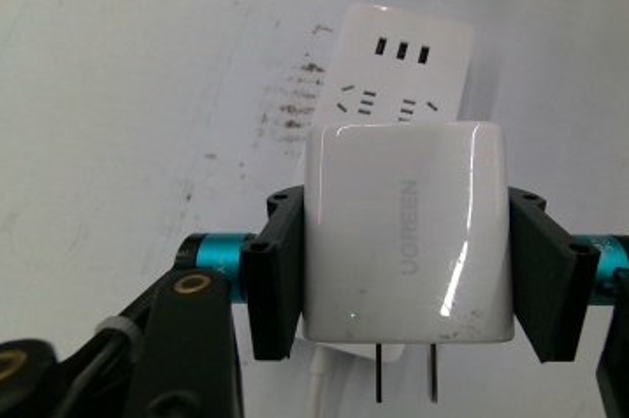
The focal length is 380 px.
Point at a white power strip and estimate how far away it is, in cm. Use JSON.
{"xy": [394, 83], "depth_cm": 23.8}
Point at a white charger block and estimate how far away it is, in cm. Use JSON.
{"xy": [383, 267], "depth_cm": 9.0}
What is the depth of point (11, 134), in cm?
27.6
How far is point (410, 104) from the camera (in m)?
0.234
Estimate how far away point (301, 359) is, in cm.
23.2
